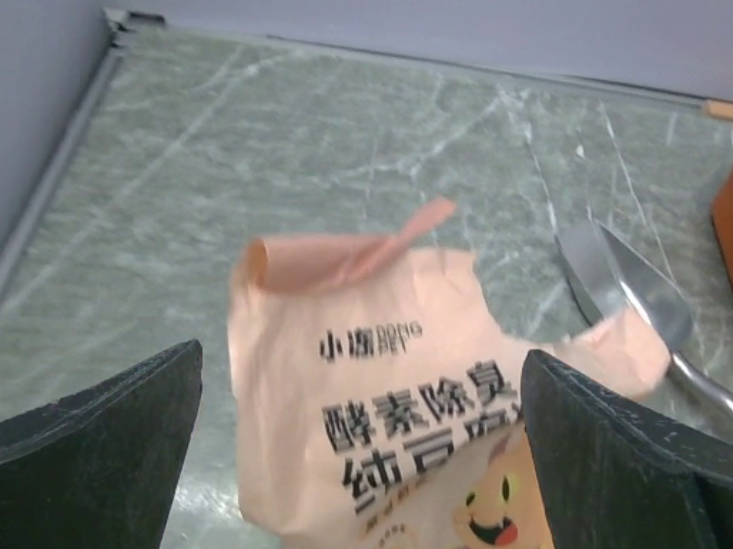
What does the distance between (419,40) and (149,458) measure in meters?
0.64

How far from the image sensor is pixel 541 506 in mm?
325

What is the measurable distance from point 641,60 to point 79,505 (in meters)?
0.74

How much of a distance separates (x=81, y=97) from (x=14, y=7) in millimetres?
115

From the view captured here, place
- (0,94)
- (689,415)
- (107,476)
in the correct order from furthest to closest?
(0,94) → (689,415) → (107,476)

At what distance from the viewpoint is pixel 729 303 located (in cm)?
51.9

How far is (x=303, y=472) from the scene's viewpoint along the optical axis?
0.24 meters

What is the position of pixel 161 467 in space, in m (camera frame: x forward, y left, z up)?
(0.123, 0.045, -0.043)

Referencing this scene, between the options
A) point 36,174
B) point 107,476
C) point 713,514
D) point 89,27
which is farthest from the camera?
point 89,27

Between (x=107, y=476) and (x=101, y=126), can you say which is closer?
(x=107, y=476)

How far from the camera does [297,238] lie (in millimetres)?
229

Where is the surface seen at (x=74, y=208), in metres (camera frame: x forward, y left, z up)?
(0.507, 0.261, 0.059)

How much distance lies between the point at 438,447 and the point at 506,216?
1.111 feet

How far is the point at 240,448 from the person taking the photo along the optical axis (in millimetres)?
223

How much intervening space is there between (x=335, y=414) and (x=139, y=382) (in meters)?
0.15

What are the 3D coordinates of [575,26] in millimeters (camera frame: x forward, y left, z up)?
(629, -237, 281)

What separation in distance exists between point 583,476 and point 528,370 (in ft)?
0.14

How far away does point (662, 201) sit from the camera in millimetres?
578

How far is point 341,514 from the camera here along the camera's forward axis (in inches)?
9.26

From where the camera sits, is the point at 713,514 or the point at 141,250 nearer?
the point at 713,514

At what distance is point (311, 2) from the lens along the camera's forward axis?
0.63 m

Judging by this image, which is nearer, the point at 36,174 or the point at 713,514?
the point at 713,514

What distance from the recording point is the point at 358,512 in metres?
0.24
